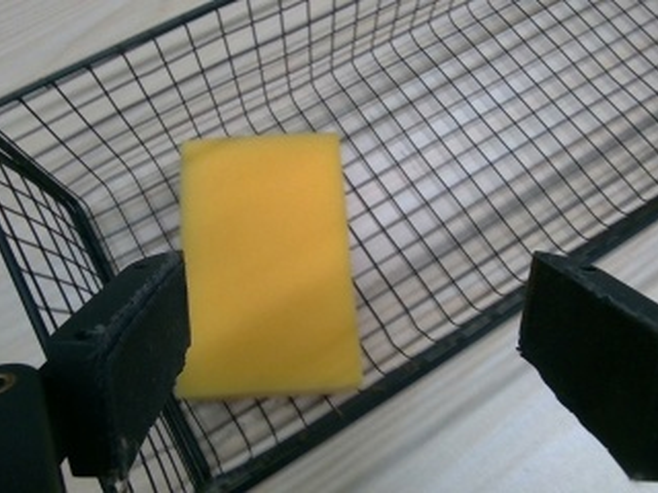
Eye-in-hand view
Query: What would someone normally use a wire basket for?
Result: It is normally used for holding, storing or carrying items.
Query: Is distance camera to the point at (247, 409) smaller than 300 millimeters?
Result: Yes
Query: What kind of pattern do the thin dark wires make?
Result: A criss-cross grid
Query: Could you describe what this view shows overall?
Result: A yellow, rectangular sponge-like block sits in a dark wire basket on a pale, wood-look surface. Two black gripper fingers reach in from the left and right sides of the view.
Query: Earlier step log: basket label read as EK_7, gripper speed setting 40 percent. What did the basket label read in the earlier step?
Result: EK_7
